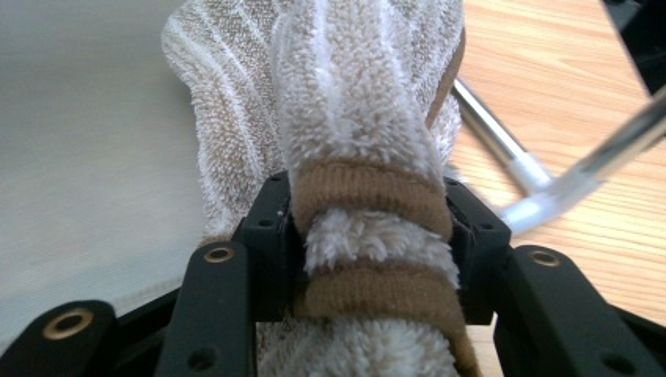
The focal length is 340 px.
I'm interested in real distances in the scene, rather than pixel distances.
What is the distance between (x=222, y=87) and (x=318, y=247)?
0.277 feet

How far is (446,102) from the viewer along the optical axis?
0.139 m

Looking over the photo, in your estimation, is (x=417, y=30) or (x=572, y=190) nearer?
(x=417, y=30)

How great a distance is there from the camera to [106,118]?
14.1 cm

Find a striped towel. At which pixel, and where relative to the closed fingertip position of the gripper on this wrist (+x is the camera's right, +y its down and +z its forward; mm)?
[354, 101], offset (-4, -27, -31)

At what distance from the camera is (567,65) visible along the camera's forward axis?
0.198m

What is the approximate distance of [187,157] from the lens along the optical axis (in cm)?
13.5

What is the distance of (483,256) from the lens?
0.074 m

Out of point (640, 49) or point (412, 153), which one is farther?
point (640, 49)

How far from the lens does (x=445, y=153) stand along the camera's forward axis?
0.139 metres

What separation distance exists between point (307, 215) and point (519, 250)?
4.5cm

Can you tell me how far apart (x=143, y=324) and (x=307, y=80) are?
6.5 centimetres

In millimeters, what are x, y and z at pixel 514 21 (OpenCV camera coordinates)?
(117, -108, 218)

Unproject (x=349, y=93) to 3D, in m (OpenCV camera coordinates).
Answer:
(0.004, -0.023, 0.083)

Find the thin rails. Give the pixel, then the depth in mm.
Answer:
[503,157], 153 mm

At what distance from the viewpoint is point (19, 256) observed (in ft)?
0.356

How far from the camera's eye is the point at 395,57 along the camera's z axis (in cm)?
9.1

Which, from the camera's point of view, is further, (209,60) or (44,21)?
(44,21)
